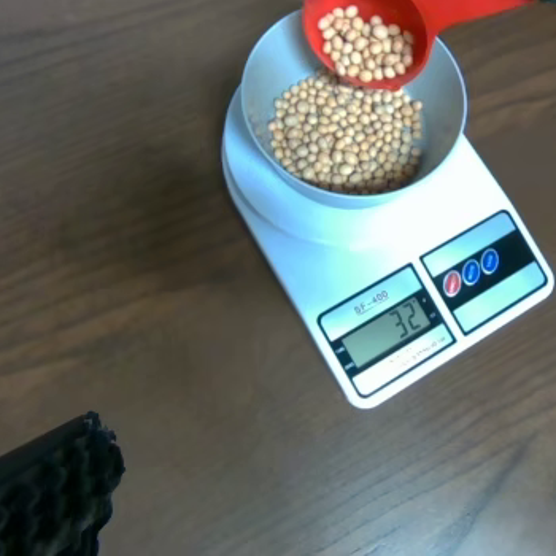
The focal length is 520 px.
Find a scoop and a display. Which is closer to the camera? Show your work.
Scoop: pixel (424, 10), depth ≈ 22.6 cm
Display: pixel (401, 324), depth ≈ 31.0 cm
Comparison: 22.6 < 31.0
Closer to the camera: scoop
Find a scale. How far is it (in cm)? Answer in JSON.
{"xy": [410, 272], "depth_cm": 31.5}
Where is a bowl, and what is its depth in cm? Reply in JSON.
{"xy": [283, 62], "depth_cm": 29.6}
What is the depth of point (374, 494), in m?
0.299
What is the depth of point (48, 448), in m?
0.080
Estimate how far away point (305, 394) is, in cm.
31.0
